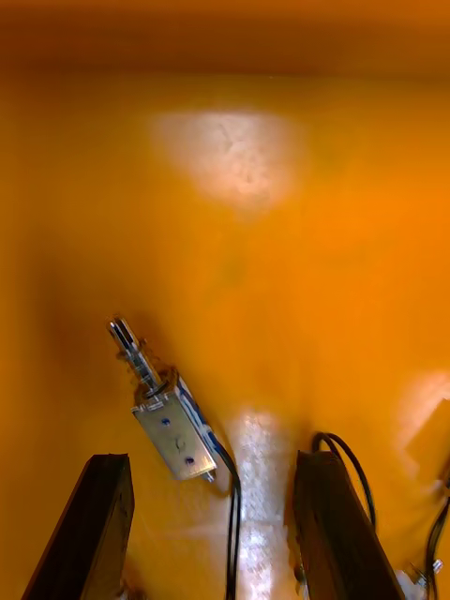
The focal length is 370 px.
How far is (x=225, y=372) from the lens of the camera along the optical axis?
11.7cm

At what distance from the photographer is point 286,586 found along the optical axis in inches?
5.83

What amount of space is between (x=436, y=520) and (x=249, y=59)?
183 mm

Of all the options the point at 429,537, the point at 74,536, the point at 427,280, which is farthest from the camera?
the point at 429,537

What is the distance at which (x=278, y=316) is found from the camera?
114 mm

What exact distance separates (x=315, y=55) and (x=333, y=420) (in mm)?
111

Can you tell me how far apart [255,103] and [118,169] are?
0.130 feet

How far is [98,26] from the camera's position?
0.079 meters

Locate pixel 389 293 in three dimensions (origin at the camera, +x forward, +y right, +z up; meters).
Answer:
(0.118, 0.056, -0.001)

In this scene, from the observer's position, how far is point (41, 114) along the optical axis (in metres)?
0.090

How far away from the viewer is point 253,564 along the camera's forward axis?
0.466 ft

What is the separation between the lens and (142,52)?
0.282 ft

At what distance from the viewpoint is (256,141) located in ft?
0.324

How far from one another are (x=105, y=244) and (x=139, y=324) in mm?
25

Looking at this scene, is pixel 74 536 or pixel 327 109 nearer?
pixel 74 536

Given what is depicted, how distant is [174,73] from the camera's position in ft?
0.299

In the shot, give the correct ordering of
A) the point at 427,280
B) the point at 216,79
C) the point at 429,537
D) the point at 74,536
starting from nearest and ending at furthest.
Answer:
the point at 74,536 < the point at 216,79 < the point at 427,280 < the point at 429,537

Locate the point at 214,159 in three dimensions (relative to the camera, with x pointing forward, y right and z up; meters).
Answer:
(0.098, -0.001, 0.035)

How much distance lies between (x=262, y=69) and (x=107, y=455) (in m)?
0.106

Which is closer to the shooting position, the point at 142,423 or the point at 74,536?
the point at 74,536

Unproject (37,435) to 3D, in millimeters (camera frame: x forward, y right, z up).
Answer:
(113, -56, -45)

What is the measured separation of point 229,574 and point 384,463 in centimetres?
7.4

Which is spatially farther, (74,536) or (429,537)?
(429,537)
